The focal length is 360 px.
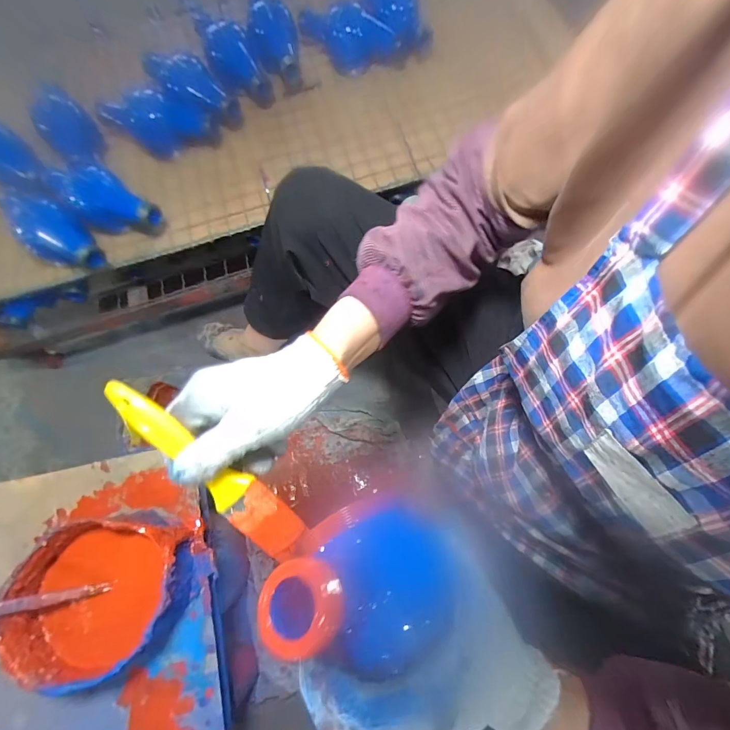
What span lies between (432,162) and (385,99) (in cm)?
12.6

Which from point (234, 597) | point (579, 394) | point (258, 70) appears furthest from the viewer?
point (258, 70)

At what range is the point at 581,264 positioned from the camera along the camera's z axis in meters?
0.270

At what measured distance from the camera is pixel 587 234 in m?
0.250

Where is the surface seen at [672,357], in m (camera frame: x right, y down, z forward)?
(0.138, -0.003, 0.158)

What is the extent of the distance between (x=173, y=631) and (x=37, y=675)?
0.415 ft

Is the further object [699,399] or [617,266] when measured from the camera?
[617,266]

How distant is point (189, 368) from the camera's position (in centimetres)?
82.3

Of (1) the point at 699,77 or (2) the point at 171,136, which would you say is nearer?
(1) the point at 699,77

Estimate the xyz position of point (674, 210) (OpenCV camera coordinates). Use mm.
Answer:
(146, -72, 170)

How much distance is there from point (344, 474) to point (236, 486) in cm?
47.3

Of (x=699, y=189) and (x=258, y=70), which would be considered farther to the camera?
(x=258, y=70)

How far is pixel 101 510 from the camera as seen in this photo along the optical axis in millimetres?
494

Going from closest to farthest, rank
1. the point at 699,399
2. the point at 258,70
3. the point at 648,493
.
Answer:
1. the point at 699,399
2. the point at 648,493
3. the point at 258,70

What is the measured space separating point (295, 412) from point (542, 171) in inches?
9.26

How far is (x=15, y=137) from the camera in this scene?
0.703 metres

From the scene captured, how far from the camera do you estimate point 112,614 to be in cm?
41.5

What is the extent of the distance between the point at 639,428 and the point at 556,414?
0.239 ft

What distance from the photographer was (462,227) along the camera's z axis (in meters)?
0.308

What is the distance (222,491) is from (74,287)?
651 mm

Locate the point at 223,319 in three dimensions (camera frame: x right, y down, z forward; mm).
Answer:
(-343, -105, 908)

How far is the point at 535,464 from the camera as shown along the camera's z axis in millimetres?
335

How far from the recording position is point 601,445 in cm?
21.0
